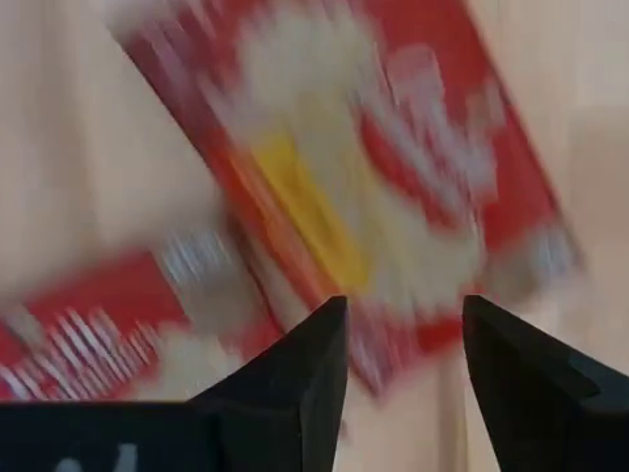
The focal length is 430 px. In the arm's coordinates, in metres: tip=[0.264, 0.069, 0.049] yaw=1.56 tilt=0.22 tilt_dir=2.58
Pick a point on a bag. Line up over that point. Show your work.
Bag: at (346, 197)
Going straight down, the gripper lands at: (384, 265)
Gap right in the picture ≈ -0.014 m
Gap up in the picture ≈ 0.026 m
Picture right, in the arm's axes = (cos(yaw), sin(yaw)) = (cos(1.56), sin(1.56)) = (0.011, 1.000)
Picture up, in the arm's axes = (-sin(yaw), cos(yaw)) = (-1.000, 0.011)
Move = gap right * picture right + gap up * picture up = -0.014 * (0.011, 1.000) + 0.026 * (-1.000, 0.011) = (-0.026, -0.014) m
Goal = tip + move = (0.264, 0.069) + (-0.026, -0.014) = (0.238, 0.055) m
Length of the move = sqrt((-0.026)^2 + (-0.014)^2) = 0.030 m
Lined up before the move (within 0.02 m)? 0.030 >= 0.02, so no
